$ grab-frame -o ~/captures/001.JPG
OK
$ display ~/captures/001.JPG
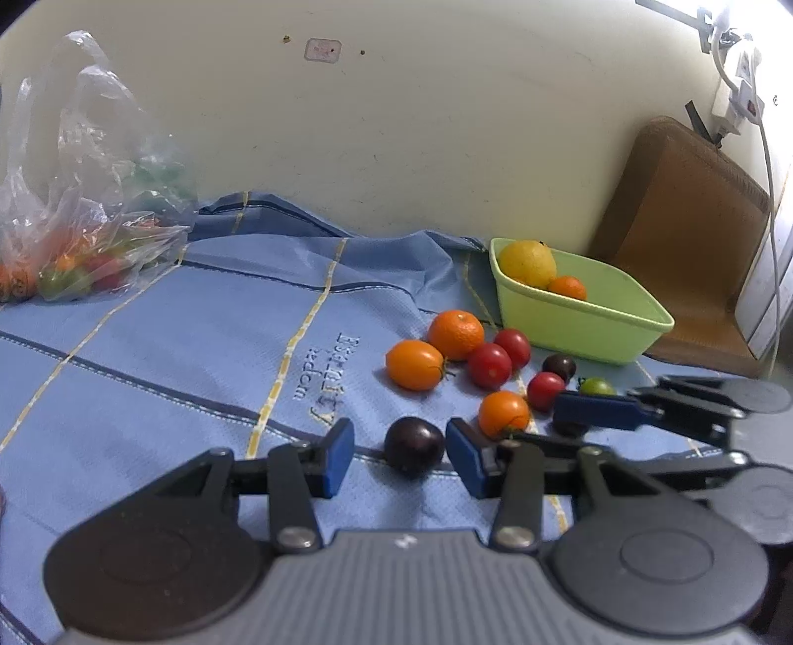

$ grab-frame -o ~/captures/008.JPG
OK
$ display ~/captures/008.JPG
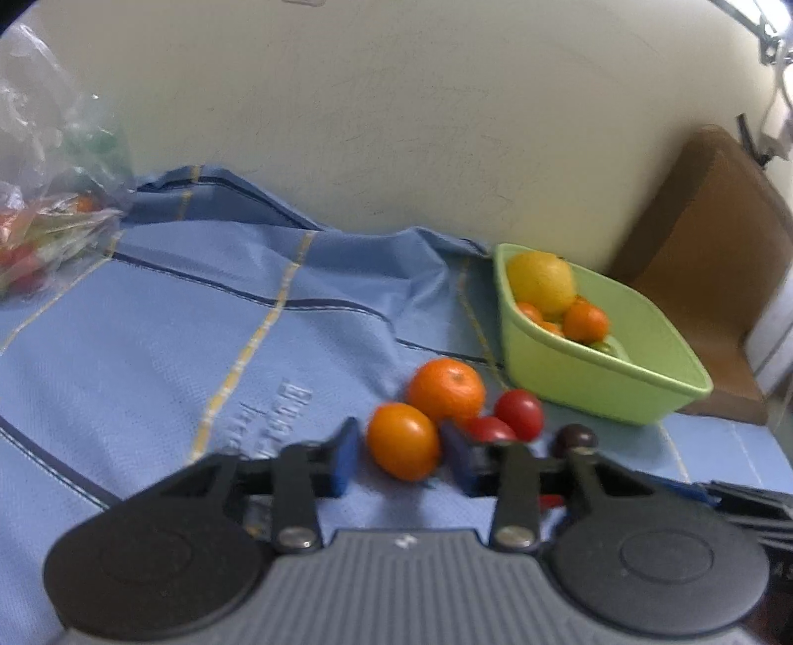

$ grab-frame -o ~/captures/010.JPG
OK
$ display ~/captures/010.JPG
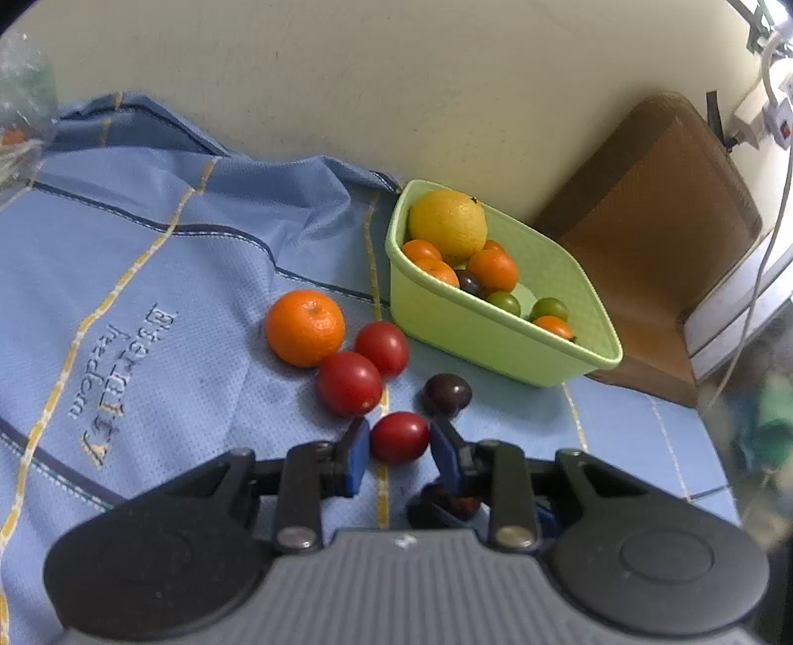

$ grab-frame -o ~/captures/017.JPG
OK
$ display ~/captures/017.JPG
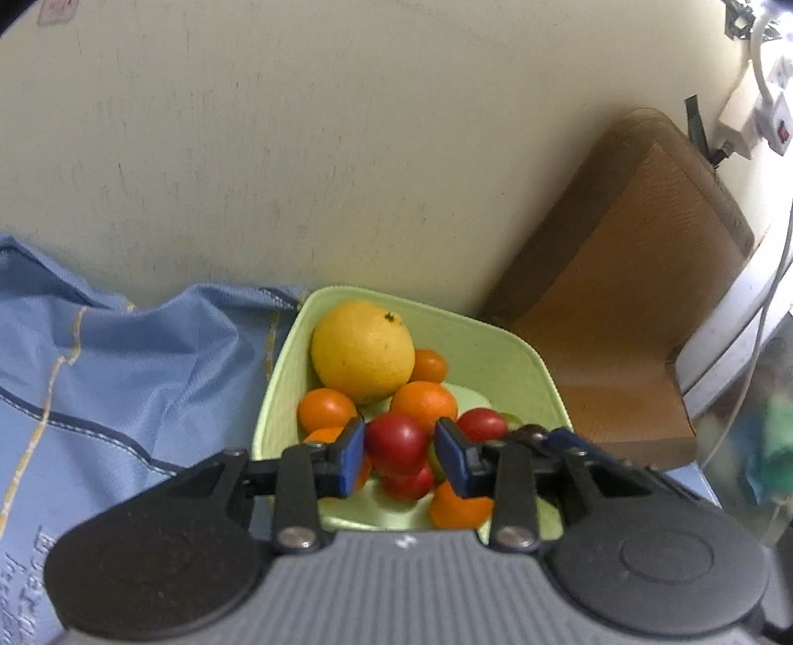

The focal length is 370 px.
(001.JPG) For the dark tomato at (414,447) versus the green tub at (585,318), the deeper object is the green tub.
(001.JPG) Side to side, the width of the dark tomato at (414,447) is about 3 centimetres.
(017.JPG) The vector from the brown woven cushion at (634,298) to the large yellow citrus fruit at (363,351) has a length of 26 centimetres.
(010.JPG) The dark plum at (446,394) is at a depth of 19 centimetres.
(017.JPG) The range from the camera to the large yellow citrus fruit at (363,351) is 20 centimetres.
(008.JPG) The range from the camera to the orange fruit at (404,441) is 14 centimetres.
